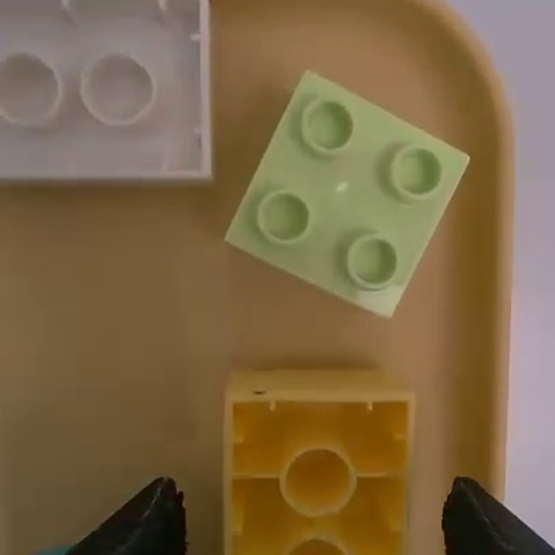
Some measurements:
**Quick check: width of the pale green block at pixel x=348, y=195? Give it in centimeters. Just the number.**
3.2

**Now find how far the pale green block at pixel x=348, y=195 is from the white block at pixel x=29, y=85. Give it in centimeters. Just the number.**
6.0

